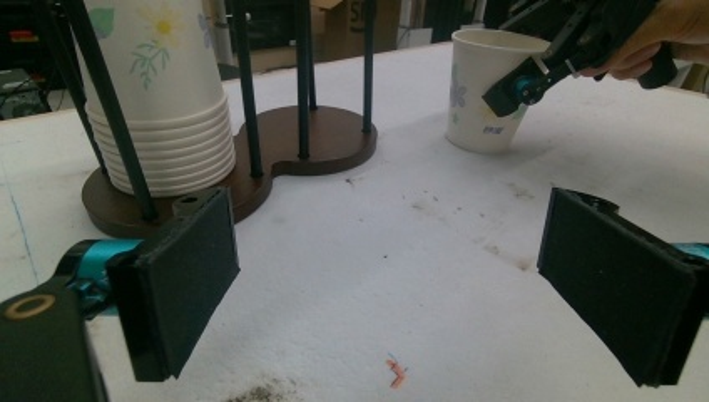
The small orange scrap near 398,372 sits 13.5 centimetres from the camera.
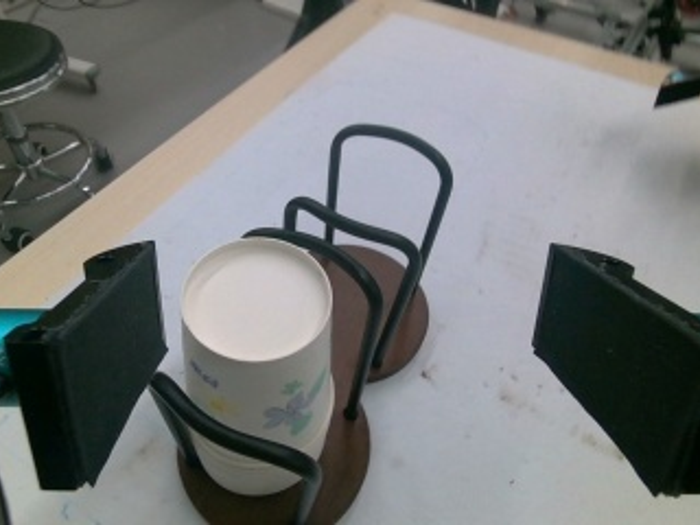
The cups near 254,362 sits 15.0 centimetres from the camera.
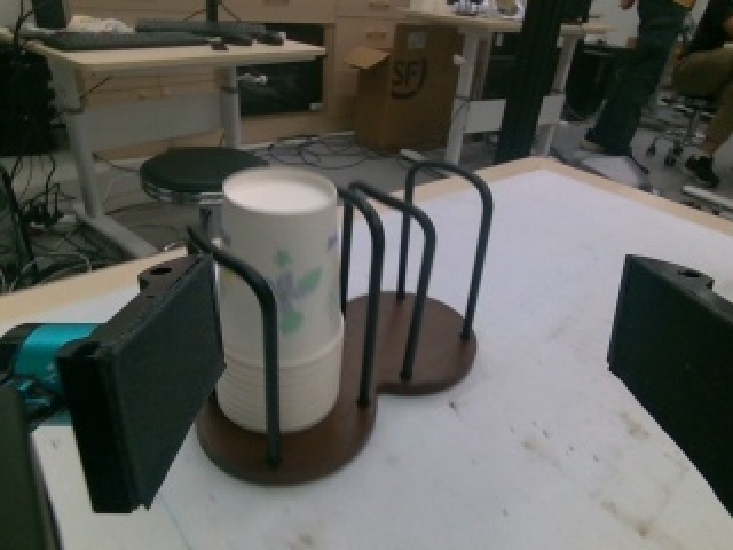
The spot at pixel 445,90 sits 272.0 centimetres from the camera.
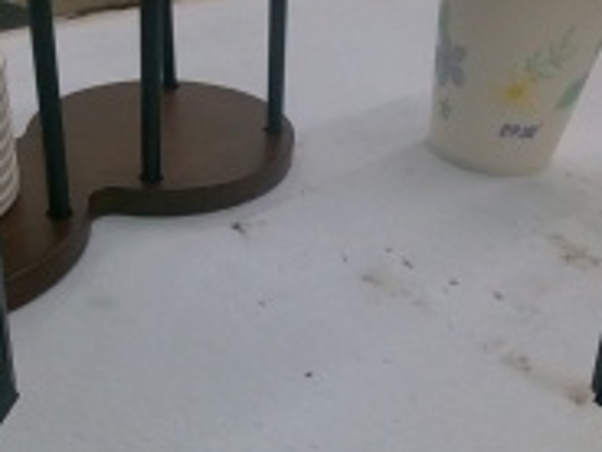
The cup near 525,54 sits 27.7 centimetres from the camera.
